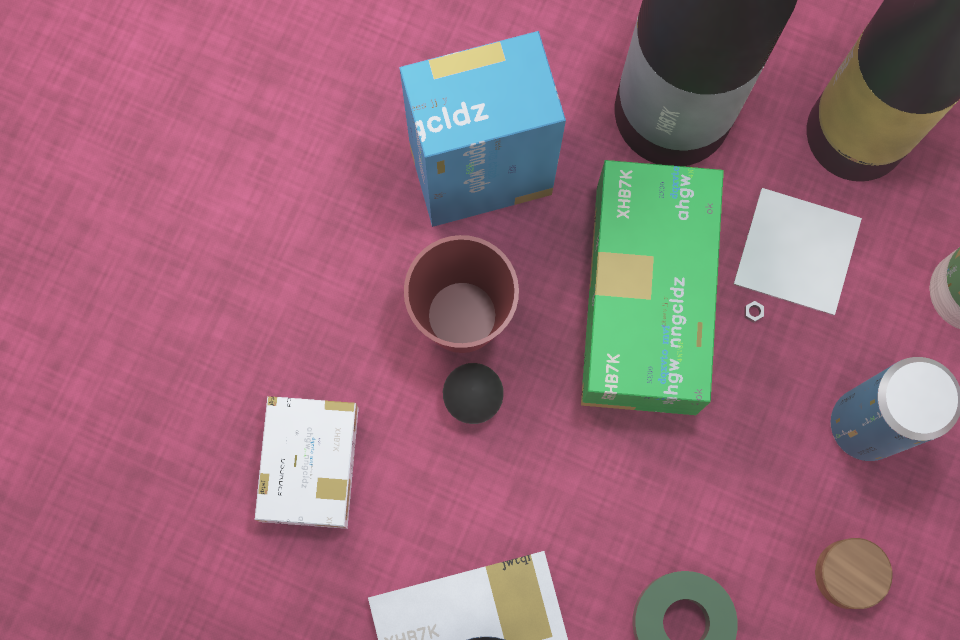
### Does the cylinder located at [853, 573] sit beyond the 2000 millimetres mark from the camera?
nope

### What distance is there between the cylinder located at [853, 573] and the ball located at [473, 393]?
around 287 millimetres

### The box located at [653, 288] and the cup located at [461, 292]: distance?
around 146 millimetres

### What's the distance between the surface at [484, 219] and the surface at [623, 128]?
around 121 millimetres

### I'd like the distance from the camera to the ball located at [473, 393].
around 1018 millimetres

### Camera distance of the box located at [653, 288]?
around 1007 millimetres

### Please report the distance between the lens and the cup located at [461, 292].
around 1072 millimetres

